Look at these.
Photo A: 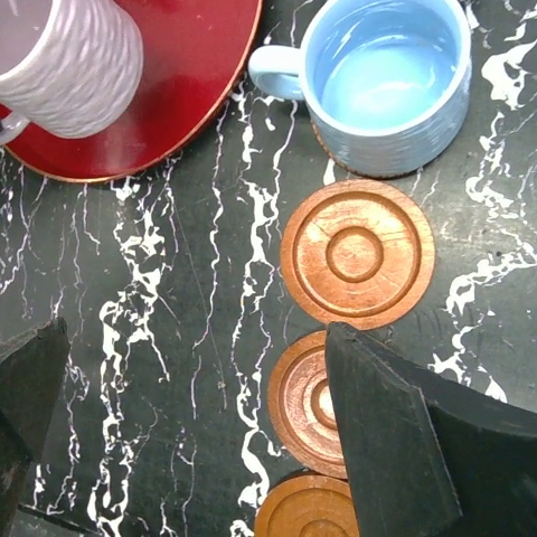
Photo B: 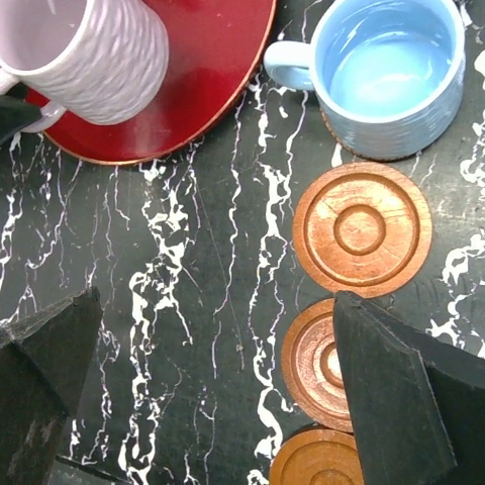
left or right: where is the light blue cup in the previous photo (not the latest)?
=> right
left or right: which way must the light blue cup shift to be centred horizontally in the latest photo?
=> left
